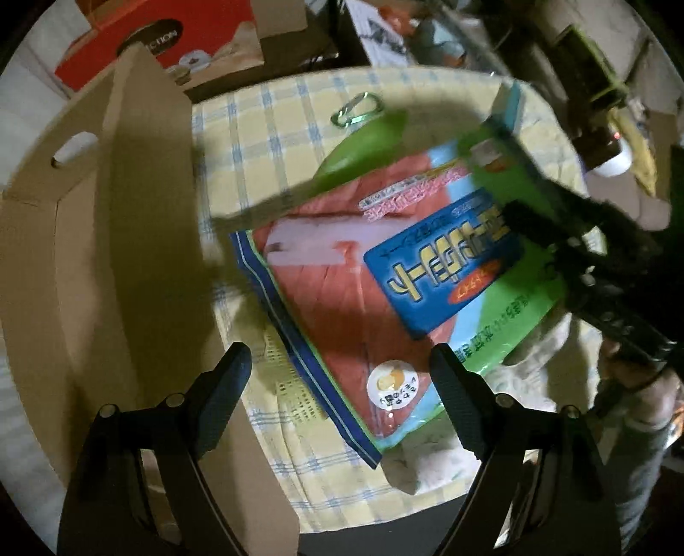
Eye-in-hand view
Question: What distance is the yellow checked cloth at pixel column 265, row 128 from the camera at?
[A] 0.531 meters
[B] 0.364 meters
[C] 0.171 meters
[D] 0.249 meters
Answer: C

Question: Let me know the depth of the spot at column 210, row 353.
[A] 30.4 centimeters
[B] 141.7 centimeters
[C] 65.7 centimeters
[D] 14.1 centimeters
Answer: D

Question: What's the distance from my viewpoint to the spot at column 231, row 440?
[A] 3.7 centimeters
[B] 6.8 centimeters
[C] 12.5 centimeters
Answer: C

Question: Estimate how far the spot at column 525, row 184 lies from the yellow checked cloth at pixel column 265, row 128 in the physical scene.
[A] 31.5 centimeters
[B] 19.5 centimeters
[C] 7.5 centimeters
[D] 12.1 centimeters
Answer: B

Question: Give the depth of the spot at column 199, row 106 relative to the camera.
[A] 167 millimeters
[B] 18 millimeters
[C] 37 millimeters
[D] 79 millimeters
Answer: A

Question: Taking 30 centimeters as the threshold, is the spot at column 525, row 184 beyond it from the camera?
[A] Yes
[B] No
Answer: B

